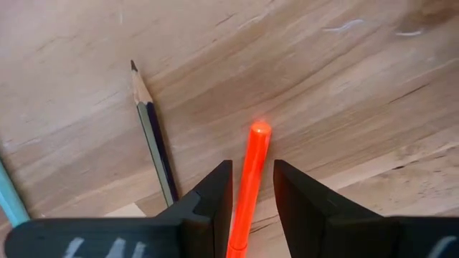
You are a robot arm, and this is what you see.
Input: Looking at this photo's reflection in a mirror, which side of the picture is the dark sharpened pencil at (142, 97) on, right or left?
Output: Right.
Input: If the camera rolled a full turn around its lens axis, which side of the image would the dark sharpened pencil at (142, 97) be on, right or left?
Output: Left.
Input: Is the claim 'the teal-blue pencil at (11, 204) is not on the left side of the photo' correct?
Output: No.
